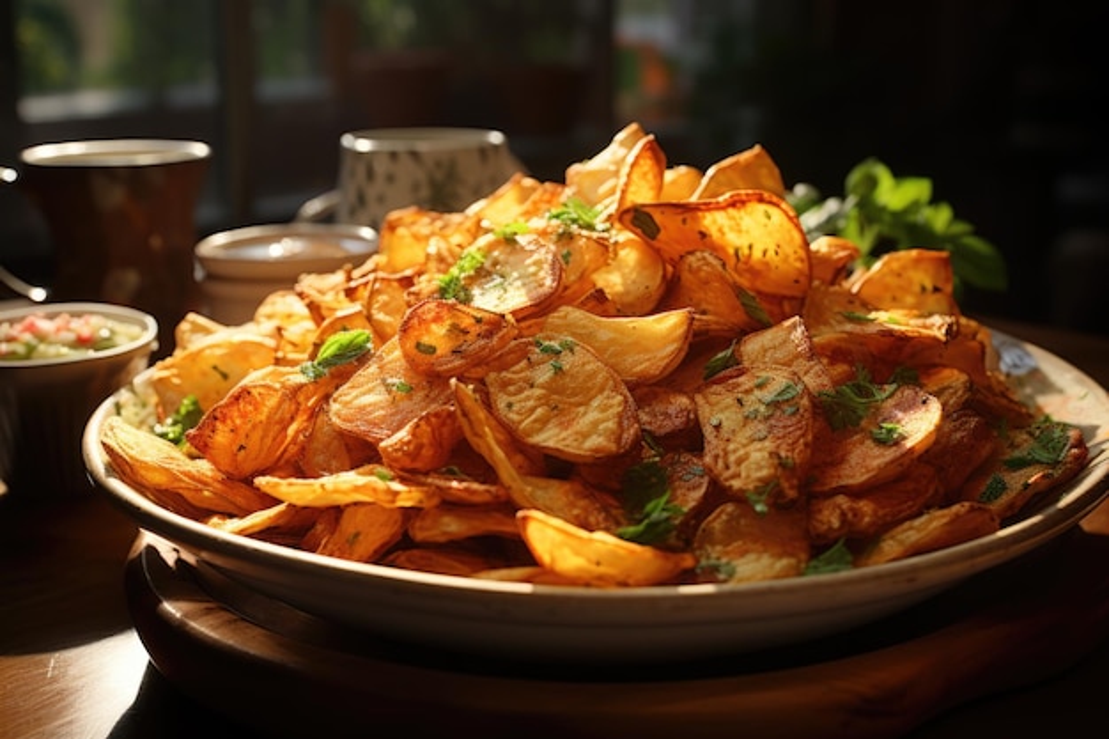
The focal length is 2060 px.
What is the direct line distance between the spot at (780, 387) and the green herb leaf at (337, 351)?

14.2 cm

What is the direct line distance between the patterned cup at (413, 172) and the crispy potato slice at (732, 238)?

31.3 cm

What is the direct line distance between the pile of potato chip at (606, 394) and the small white bowl at (271, 263)?

30.6 cm

